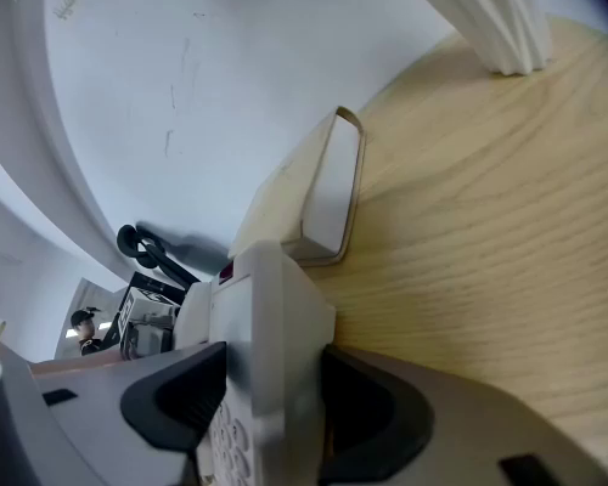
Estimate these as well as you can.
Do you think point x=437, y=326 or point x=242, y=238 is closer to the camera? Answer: point x=437, y=326
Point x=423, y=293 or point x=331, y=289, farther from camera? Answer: point x=331, y=289
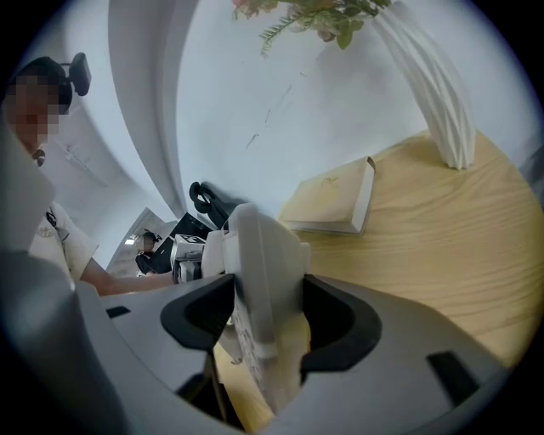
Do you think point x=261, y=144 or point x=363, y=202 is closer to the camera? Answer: point x=363, y=202
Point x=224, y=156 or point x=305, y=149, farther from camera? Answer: point x=224, y=156
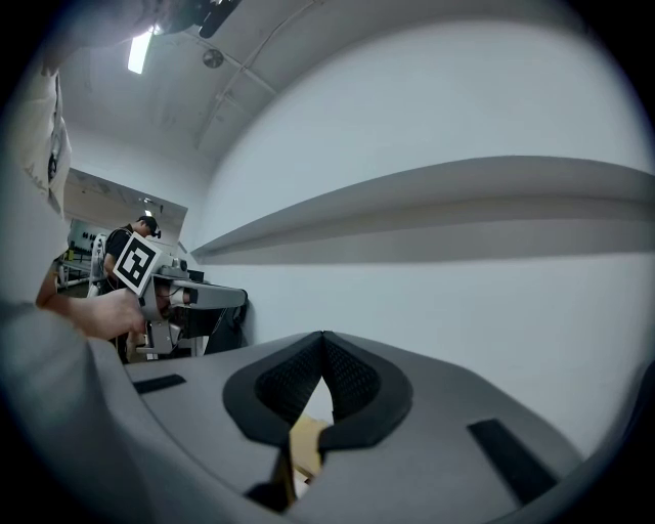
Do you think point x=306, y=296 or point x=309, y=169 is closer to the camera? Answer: point x=309, y=169
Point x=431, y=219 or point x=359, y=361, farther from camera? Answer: point x=431, y=219
